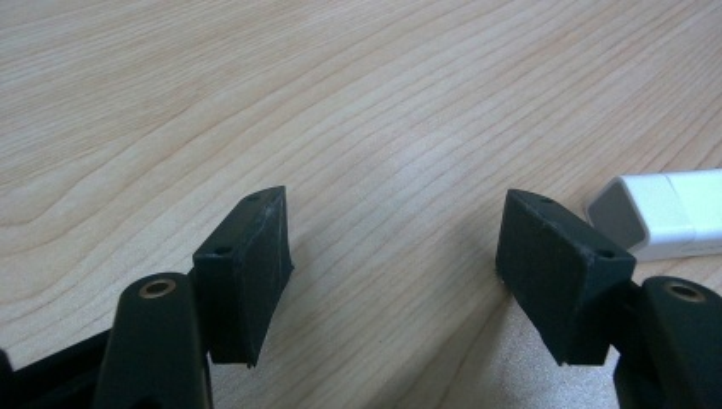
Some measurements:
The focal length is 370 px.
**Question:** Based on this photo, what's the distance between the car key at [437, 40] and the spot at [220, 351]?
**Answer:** I don't see any car key in this image.

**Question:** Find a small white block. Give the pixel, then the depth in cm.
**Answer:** [659, 212], 9.3 centimetres

